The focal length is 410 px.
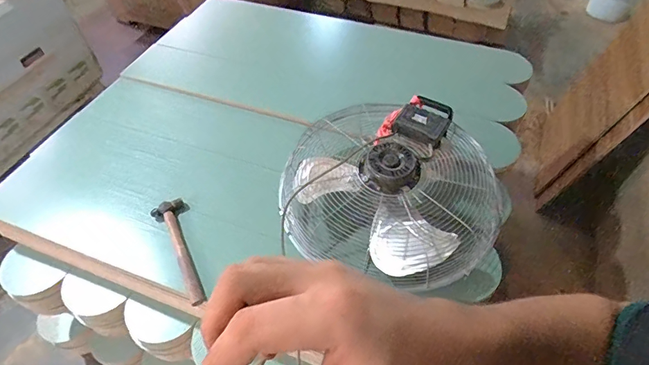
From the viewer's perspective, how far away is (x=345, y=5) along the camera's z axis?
2.501m

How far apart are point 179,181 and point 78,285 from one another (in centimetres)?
35.8

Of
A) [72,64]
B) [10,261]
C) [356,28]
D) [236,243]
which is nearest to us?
[236,243]

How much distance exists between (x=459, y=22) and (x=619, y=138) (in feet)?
3.925

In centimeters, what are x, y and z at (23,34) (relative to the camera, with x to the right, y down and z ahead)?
(-123.3, -60.5, 168.7)

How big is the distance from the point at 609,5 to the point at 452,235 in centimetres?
211.9

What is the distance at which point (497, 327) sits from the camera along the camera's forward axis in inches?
10.80

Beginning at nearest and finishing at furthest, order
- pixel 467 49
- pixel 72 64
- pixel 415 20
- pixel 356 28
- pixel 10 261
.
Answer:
pixel 10 261 → pixel 467 49 → pixel 356 28 → pixel 72 64 → pixel 415 20

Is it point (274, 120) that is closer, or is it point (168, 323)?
point (168, 323)

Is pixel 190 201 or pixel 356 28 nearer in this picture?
pixel 190 201

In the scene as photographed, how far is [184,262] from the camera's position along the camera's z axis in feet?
2.982

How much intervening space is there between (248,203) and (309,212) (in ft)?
0.565

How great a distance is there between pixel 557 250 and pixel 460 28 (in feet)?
4.751

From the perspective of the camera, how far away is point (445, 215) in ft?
2.811

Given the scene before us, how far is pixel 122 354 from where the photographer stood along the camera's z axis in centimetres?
125.9

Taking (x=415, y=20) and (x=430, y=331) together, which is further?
(x=415, y=20)

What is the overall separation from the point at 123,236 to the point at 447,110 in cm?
91.3

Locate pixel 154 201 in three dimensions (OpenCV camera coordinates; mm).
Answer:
(-452, 50, 1089)

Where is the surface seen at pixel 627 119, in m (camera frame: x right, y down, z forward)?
(0.993, -0.206, 1.345)

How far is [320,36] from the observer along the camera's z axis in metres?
1.798

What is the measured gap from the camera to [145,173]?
1125 millimetres

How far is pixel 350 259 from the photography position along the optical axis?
94.7 cm

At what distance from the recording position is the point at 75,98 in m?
1.889
